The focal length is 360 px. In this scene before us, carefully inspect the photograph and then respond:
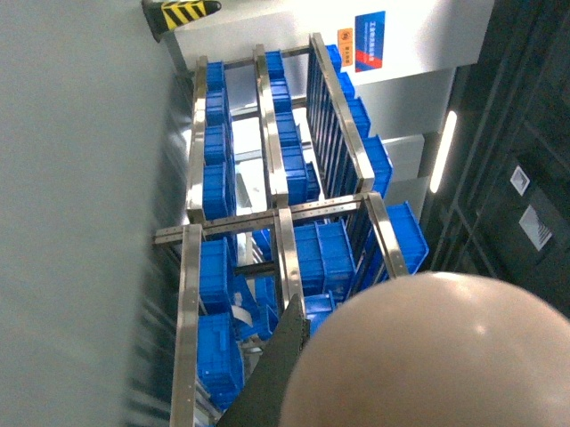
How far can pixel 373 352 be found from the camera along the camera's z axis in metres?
0.069

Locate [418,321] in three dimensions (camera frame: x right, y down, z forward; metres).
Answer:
(0.025, 0.020, 0.071)

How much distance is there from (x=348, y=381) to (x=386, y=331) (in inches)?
0.49

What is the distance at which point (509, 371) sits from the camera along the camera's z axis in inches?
2.38

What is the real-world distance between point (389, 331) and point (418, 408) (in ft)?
0.049

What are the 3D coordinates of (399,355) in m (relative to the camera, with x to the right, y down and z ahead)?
(0.020, 0.025, 0.067)

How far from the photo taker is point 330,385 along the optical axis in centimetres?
6.9

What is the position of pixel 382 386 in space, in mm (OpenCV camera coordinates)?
(16, 30, 64)

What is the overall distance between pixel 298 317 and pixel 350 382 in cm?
3.9

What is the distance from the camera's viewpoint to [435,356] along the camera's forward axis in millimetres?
65

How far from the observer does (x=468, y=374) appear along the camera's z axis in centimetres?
6.1

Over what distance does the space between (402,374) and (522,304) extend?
29 mm

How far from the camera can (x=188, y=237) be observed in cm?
215.9

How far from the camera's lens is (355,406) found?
6.4 cm

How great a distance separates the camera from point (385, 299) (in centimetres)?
7.7

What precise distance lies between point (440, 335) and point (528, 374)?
1.5 centimetres

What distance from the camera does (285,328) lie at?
101 millimetres
